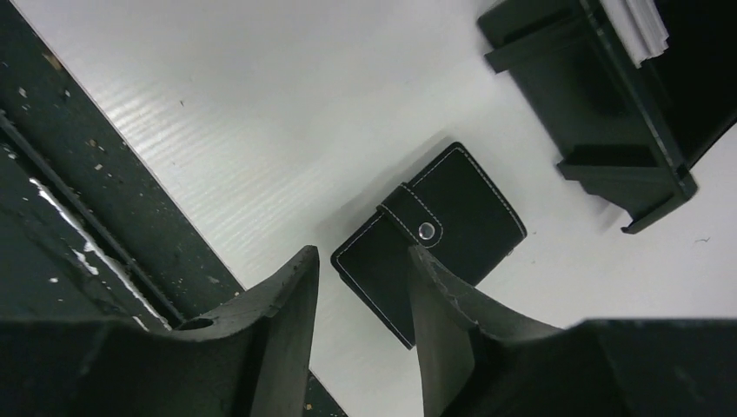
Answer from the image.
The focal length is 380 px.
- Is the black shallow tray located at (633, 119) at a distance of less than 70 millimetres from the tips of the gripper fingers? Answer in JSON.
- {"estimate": false}
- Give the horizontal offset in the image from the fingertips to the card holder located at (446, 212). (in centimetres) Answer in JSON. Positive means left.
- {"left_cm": -4.8}
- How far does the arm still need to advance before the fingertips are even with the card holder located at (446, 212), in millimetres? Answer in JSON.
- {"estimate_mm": 56}
